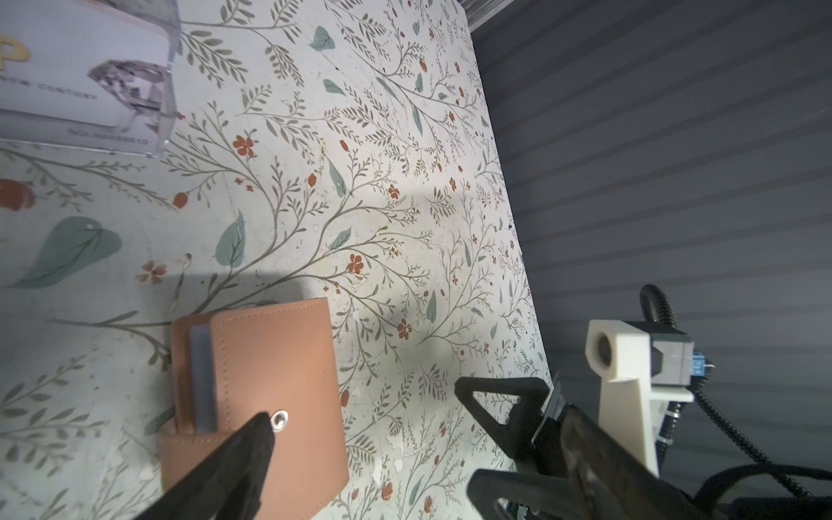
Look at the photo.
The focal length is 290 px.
Prompt: For avoiding the card holder seen at 275,372, which lateral direction is correct for the gripper?
Response: right

Prompt: Does the gripper overshoot the metal snap with its fingertips when it advances 8.8 cm in its pointing direction? Yes or no?
Response: yes

Prompt: Could you check whether the gripper is right or left of the metal snap in this image?
Response: right

Prompt: Looking at this image, if the gripper moves 6 cm forward, will the fingertips travel beyond the card holder seen at 275,372? Yes or no?
Response: yes

